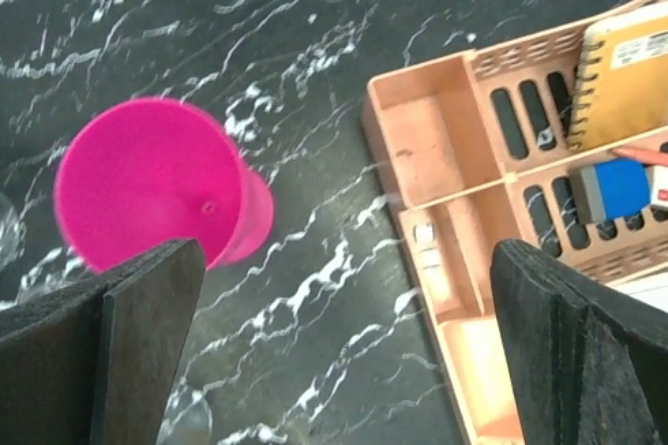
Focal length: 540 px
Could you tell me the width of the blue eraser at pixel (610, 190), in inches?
approximately 2.2 inches

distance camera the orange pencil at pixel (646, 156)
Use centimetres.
approximately 40.4 centimetres

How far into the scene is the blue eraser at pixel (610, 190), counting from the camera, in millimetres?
approximately 392 millimetres

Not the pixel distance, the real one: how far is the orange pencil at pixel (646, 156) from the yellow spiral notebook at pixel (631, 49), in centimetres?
approximately 9.2 centimetres

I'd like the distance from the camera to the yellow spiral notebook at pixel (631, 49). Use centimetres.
approximately 35.3 centimetres

